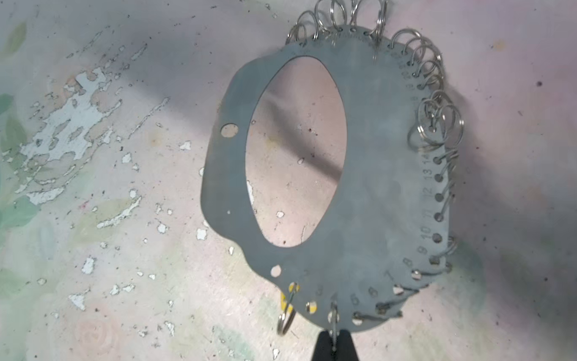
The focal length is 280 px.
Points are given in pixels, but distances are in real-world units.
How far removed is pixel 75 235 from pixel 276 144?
0.544 ft

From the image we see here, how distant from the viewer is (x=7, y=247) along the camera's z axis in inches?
10.10

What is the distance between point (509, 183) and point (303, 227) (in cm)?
12.8

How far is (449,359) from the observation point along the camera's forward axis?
0.154 m

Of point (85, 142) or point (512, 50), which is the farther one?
point (85, 142)

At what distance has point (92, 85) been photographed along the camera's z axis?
0.818 feet

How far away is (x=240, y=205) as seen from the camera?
20.1 cm

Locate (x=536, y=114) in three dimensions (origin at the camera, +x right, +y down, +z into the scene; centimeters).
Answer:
(14.9, -3.8, 15.1)

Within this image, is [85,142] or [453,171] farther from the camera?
[85,142]

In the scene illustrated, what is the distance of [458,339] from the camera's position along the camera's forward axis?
15.3cm

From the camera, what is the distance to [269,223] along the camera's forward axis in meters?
0.195

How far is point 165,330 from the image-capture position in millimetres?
210

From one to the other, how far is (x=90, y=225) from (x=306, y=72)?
7.50 inches

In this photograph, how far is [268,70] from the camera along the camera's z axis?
0.206 m

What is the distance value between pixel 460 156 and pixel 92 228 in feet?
0.861

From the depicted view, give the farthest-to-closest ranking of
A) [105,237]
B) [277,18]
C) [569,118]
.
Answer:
[105,237]
[277,18]
[569,118]

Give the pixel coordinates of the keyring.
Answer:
(432, 125)

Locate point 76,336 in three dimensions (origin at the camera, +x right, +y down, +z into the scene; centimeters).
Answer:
(-14.9, 10.4, 23.0)
